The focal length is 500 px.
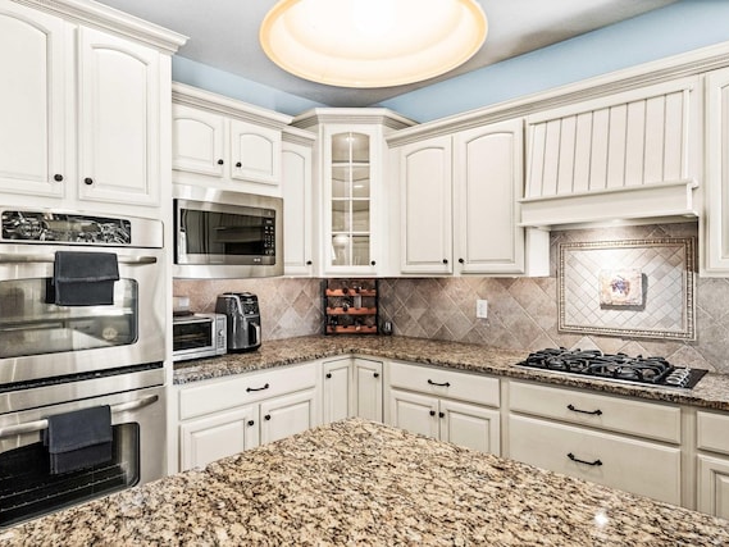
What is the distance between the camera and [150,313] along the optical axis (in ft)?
7.03

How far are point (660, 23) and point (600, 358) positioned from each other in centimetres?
171

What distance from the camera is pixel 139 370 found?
2.12m

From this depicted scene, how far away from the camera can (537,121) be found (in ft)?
8.54

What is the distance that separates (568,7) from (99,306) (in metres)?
2.57

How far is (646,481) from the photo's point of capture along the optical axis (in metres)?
2.04

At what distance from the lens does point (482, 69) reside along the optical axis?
3246 millimetres

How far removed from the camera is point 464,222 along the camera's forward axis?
2928 mm

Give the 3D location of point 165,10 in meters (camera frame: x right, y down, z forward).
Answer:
(-0.99, -1.31, 2.48)

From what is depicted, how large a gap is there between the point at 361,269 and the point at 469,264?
2.33 feet

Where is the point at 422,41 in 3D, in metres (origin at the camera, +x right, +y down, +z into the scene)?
(0.12, -0.50, 1.08)

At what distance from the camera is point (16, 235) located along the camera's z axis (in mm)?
1783

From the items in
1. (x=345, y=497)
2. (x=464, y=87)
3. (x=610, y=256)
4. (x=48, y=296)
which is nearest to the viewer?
(x=345, y=497)

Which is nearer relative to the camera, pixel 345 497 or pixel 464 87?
pixel 345 497

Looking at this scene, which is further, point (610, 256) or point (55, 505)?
point (610, 256)

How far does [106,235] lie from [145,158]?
15.1 inches

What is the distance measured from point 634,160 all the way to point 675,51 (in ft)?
2.31

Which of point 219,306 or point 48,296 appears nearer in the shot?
point 48,296

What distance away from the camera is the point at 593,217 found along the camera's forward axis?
2.37m

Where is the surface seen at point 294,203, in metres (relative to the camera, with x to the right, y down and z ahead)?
(-0.45, -0.45, 3.19)

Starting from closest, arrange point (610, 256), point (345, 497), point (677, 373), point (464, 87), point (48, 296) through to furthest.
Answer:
point (345, 497), point (48, 296), point (677, 373), point (610, 256), point (464, 87)

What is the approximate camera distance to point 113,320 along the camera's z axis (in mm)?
2041

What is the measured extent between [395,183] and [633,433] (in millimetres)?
1954
